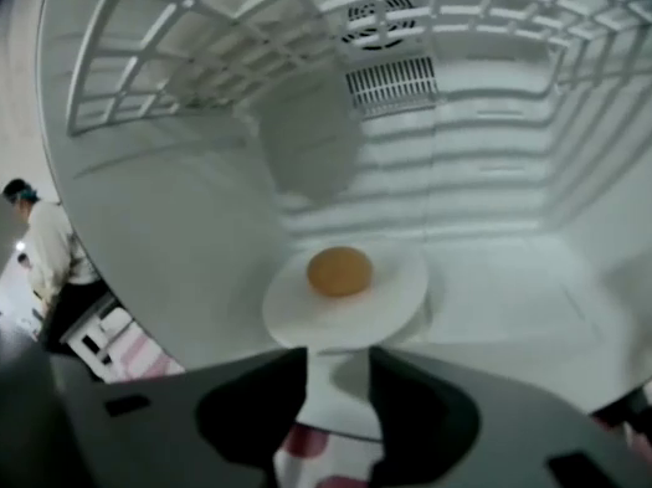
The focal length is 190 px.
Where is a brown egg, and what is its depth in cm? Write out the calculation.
Pixel: (338, 271)
Edges: (340, 246), (340, 297)
Size in pixels = 297 - 246 = 51 px
True size ≈ 4.1 cm
Depth = focal length · true size / size in pixels = 190 · 4.1 / 51 = 15.3 cm
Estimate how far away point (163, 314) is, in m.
0.106
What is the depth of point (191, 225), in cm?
13.1
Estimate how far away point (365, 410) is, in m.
0.089
